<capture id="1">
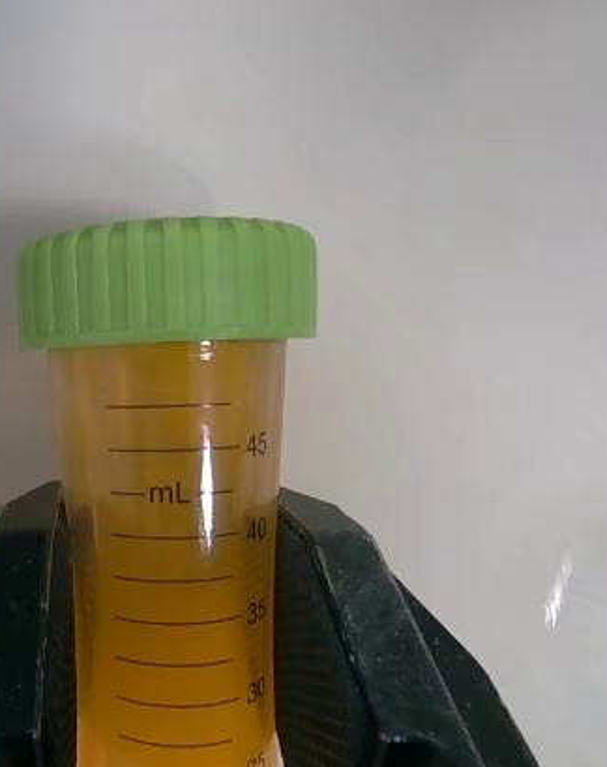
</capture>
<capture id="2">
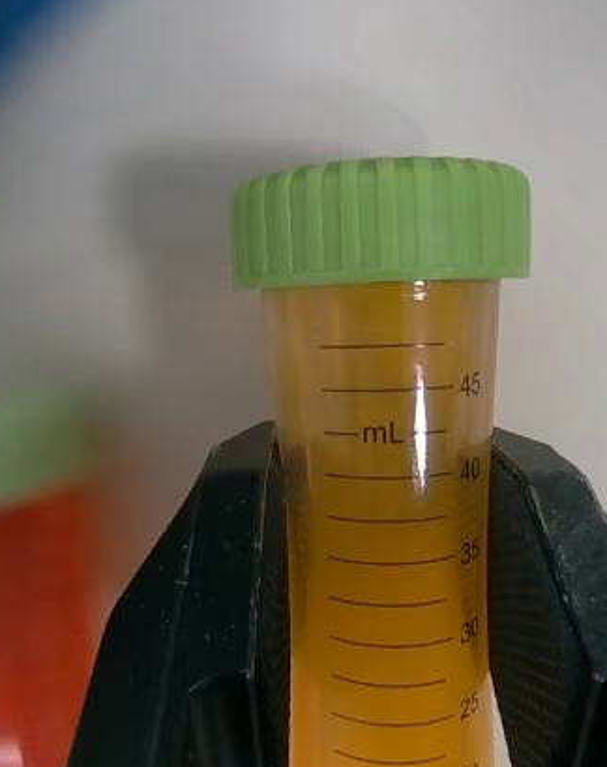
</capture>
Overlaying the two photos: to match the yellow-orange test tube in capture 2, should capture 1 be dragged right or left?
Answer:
Right.
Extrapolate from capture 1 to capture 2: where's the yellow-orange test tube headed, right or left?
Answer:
Right.
